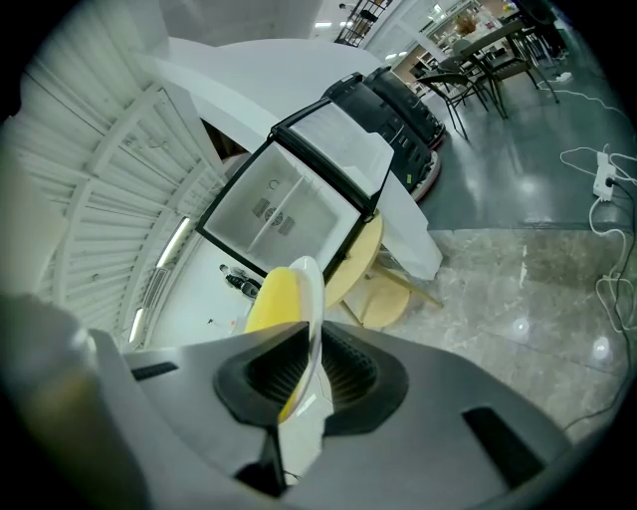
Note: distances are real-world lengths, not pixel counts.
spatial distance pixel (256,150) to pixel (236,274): 135.1 inches
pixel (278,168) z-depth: 23.3 inches
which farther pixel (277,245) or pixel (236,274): pixel (236,274)
